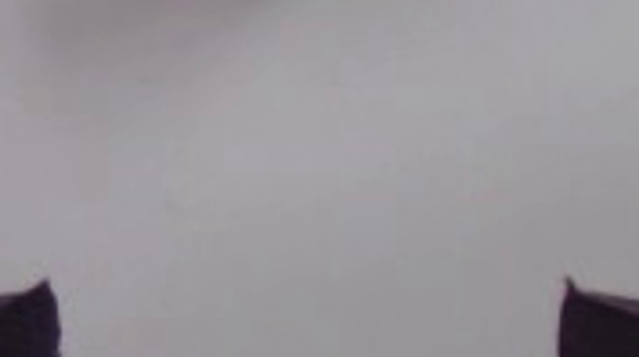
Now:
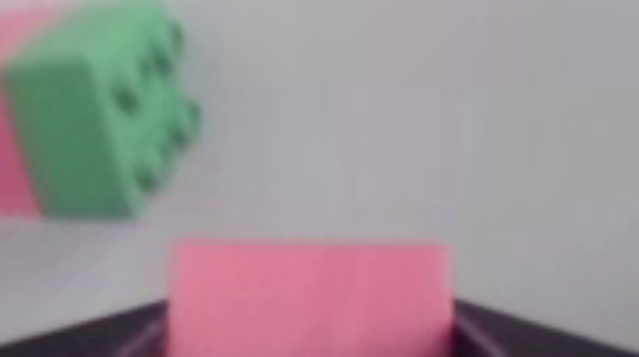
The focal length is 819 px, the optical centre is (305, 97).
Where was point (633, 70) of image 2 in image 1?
out of view
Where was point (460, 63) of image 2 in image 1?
out of view
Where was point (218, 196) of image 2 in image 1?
out of view
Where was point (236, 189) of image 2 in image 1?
out of view
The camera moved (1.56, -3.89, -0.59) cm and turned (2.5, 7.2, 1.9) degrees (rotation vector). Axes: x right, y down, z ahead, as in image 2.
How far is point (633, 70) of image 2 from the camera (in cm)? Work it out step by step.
In image 1: out of view, so can't triangulate
Estimated depth ≈ 14.1 cm
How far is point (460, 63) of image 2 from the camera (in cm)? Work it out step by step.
In image 1: out of view, so can't triangulate
Estimated depth ≈ 14.7 cm
